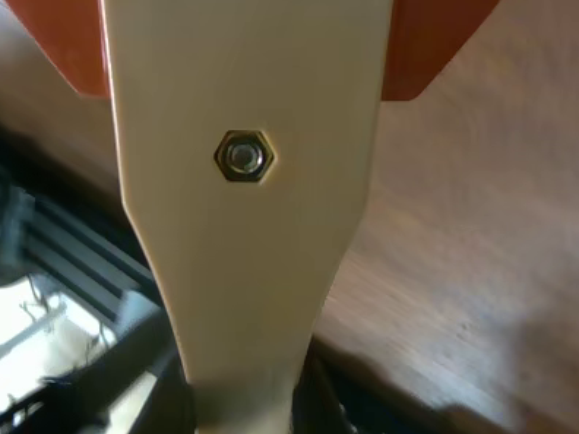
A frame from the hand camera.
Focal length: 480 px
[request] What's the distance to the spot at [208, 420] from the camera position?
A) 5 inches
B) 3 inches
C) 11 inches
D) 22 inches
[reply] B
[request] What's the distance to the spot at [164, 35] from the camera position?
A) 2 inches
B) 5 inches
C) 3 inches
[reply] A
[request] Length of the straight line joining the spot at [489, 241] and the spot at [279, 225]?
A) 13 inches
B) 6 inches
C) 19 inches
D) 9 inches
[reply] B
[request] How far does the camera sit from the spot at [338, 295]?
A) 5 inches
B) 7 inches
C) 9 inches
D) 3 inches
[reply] C
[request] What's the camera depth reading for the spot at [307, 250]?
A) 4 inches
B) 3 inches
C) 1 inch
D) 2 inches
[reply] B
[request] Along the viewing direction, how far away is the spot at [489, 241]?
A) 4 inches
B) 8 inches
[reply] B
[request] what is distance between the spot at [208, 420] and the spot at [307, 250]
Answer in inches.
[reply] 1 inch
